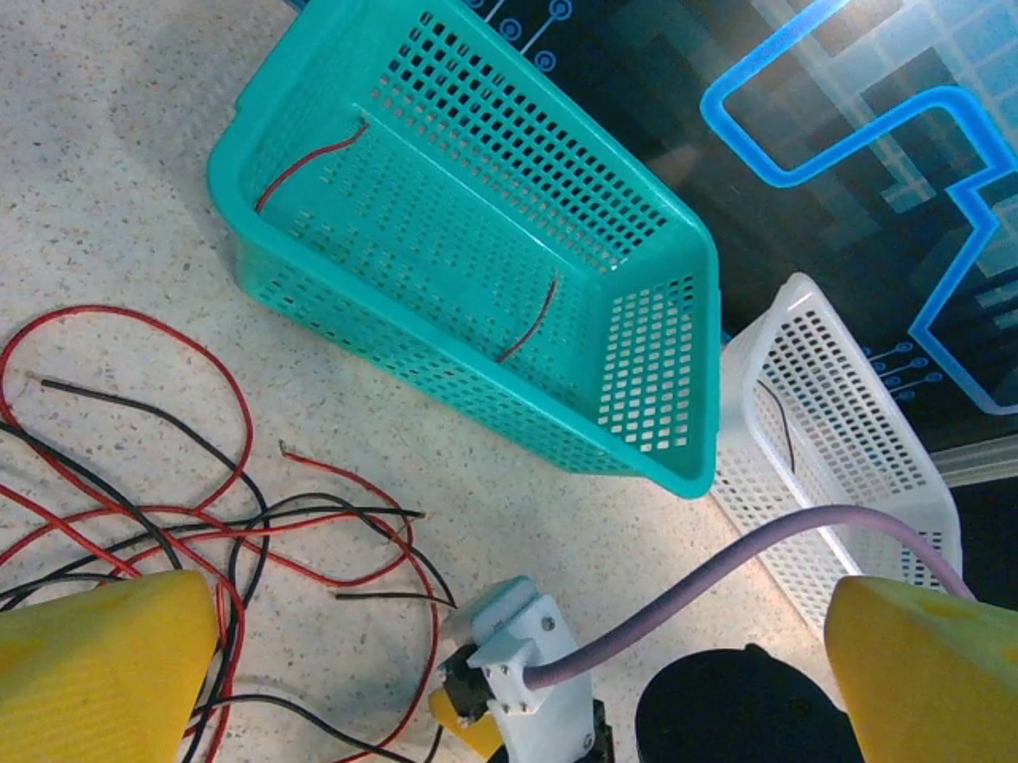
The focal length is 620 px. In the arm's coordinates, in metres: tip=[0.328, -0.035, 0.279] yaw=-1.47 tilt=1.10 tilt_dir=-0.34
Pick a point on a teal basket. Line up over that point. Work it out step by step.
Teal basket: at (419, 242)
Going straight down, the gripper lands at: (145, 656)
Offset right in the image ~ 0.113 m
Offset up in the image ~ 0.287 m
Image right, in the arm's axes = (cos(yaw), sin(yaw)) = (cos(-1.47), sin(-1.47)) = (0.101, -0.995)
Image up, in the arm's axes = (-sin(yaw), cos(yaw)) = (0.995, 0.101)
Move = offset right * image right + offset up * image up = 0.113 * (0.101, -0.995) + 0.287 * (0.995, 0.101) = (0.297, -0.083) m
Goal = tip + move = (0.328, -0.035) + (0.297, -0.083) = (0.625, -0.118) m
Length of the move = sqrt(0.297**2 + (-0.083)**2) = 0.308 m
Already lined up (within 0.02 m)? 0.308 >= 0.02, so no
